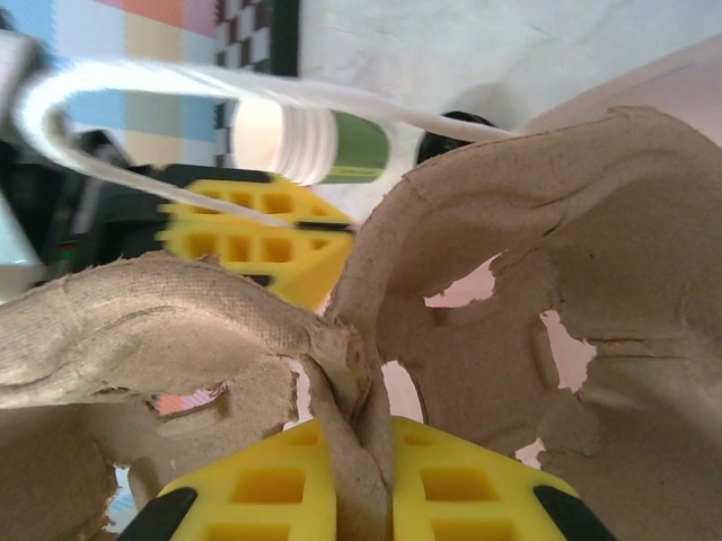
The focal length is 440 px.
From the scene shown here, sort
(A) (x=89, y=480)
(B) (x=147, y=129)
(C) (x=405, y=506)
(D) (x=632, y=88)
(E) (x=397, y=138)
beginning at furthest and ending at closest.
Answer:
(B) (x=147, y=129) → (E) (x=397, y=138) → (D) (x=632, y=88) → (A) (x=89, y=480) → (C) (x=405, y=506)

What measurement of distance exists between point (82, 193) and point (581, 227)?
0.157m

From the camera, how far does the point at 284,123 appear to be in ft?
1.221

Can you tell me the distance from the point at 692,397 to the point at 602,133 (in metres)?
0.076

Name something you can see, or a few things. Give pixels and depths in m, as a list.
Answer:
- brown pulp cup carrier (508,272): 0.114 m

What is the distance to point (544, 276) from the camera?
116mm

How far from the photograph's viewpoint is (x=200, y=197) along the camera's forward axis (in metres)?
0.147

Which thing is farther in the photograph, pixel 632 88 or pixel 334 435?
pixel 632 88

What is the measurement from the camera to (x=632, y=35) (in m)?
0.313

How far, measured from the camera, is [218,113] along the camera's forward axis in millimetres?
708

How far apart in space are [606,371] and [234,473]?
101 mm

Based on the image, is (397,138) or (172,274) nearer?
(172,274)

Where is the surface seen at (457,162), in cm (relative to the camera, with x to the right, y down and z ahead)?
(1.7, -1.8, 7.3)

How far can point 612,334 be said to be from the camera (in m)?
0.117

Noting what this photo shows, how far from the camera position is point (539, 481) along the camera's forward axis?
6.3cm

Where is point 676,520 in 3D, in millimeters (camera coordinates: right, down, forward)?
(78, 60, 107)

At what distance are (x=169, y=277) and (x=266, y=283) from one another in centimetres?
7.7

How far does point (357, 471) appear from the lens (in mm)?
61
